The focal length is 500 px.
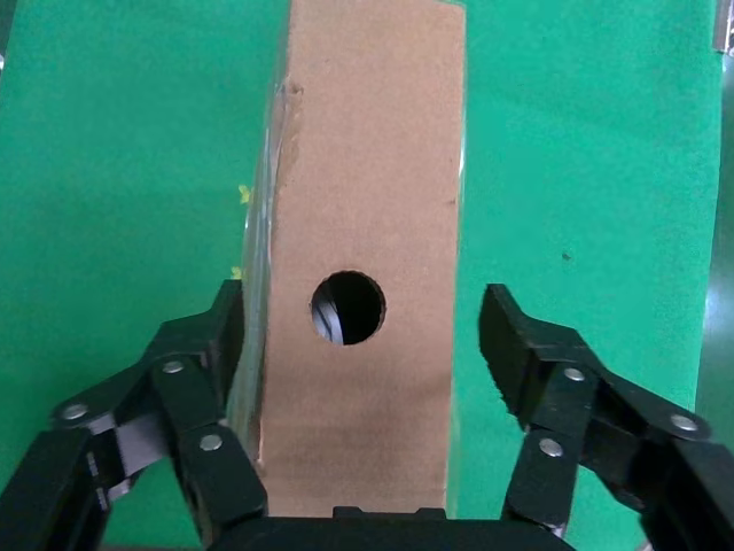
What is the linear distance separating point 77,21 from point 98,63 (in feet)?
0.096

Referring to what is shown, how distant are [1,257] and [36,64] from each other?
0.426 feet

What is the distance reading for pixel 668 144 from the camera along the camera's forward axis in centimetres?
40.8

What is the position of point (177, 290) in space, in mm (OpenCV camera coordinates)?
(-128, 10, 328)

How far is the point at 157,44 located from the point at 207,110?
5.5 centimetres

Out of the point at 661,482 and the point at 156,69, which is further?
the point at 156,69

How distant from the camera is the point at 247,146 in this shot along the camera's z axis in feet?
1.118

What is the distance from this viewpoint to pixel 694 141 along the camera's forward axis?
41.4 cm

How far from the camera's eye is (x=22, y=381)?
30.6cm

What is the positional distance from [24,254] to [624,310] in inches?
16.92

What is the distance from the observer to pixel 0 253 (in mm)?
307

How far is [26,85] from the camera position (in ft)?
1.034

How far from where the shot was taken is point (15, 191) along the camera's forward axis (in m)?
0.311

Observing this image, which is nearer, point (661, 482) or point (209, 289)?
point (661, 482)

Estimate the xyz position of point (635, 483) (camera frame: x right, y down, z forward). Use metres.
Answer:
(0.056, 0.043, 0.107)

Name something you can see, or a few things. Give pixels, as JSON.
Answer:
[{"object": "cardboard box", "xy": [367, 230]}]

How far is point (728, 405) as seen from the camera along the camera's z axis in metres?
0.425
